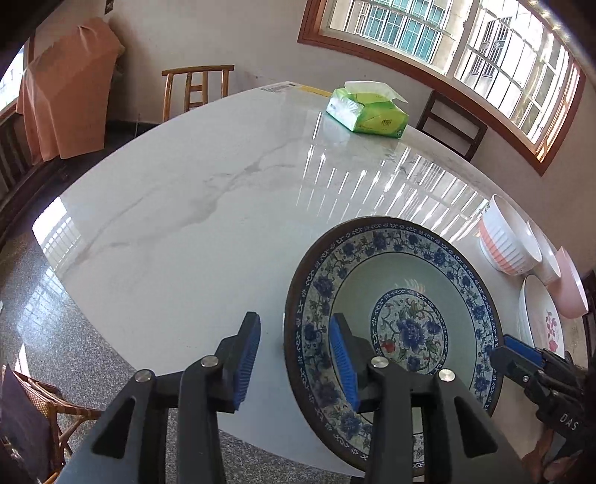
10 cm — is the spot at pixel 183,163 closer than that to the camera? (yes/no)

no

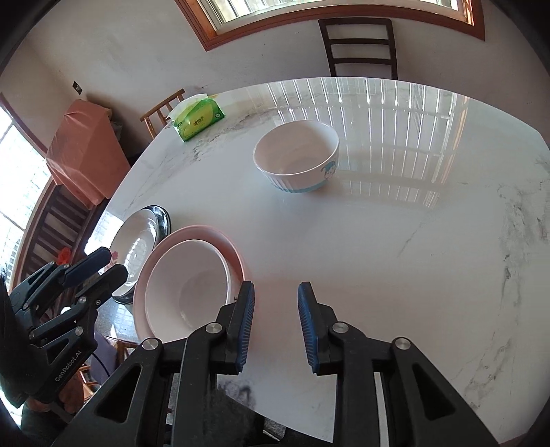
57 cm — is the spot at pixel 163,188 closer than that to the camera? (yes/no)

yes

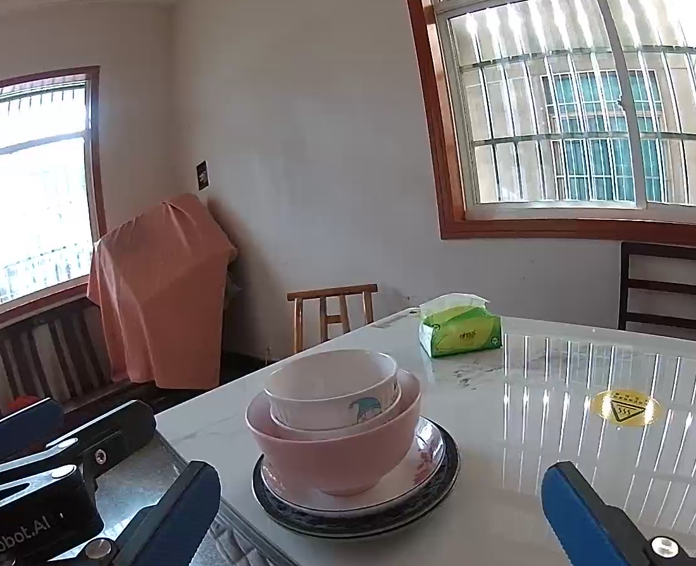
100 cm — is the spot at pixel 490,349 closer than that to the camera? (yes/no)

yes

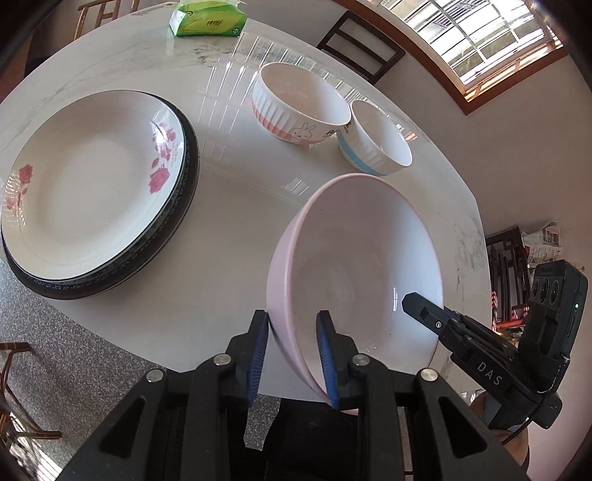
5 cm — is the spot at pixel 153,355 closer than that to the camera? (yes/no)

no

